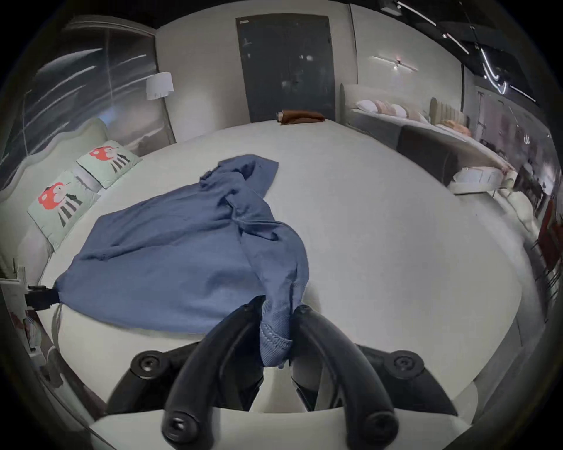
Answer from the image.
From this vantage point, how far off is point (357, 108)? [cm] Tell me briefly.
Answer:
I'd say 208 cm.
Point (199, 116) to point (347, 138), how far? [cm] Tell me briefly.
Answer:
Around 265 cm, point to point.
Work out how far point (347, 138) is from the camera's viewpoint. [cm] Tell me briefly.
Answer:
Around 56 cm.
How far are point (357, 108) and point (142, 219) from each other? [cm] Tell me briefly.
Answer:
302 cm or so.
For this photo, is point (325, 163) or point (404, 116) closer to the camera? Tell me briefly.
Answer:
Point (325, 163) is closer.
